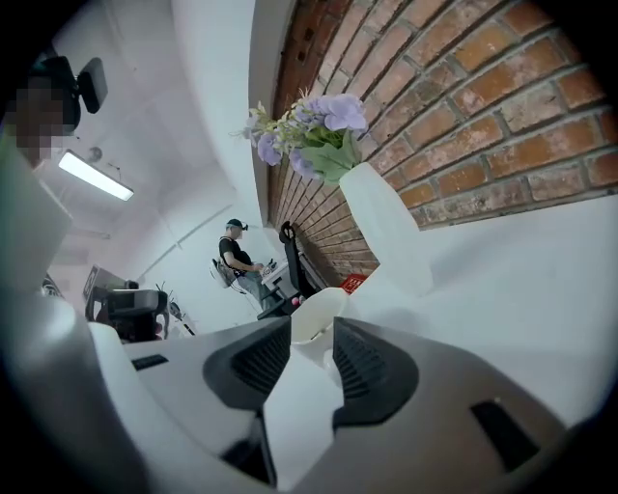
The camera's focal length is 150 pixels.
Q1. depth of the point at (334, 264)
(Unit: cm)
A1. 112.4 centimetres

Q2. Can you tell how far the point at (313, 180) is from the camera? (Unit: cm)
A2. 66.1 centimetres

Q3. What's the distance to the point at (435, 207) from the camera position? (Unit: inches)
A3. 11.2 inches

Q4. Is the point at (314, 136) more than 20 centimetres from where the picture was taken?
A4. no

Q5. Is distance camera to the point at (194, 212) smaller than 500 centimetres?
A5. yes

